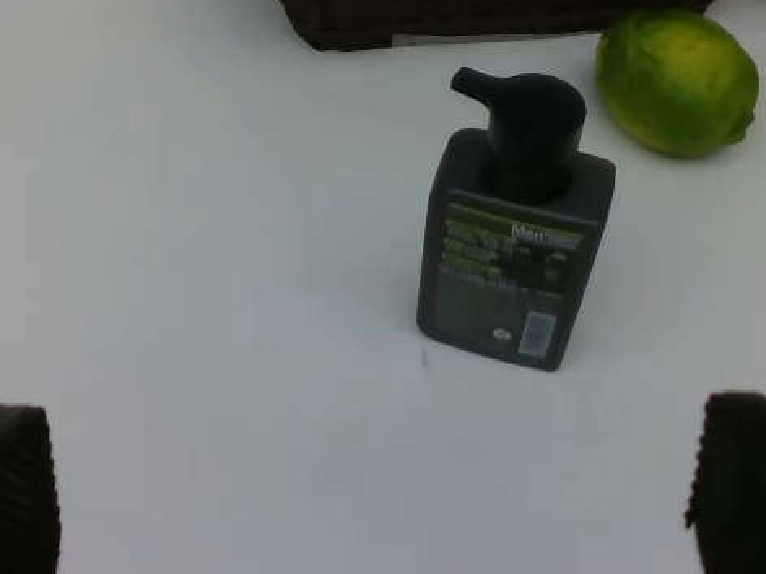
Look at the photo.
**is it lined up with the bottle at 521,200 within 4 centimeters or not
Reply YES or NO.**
NO.

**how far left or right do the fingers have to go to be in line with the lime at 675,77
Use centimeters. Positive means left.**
-15.1

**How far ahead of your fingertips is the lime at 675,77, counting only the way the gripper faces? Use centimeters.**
34.2

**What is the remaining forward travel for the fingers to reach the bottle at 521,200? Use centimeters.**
21.3

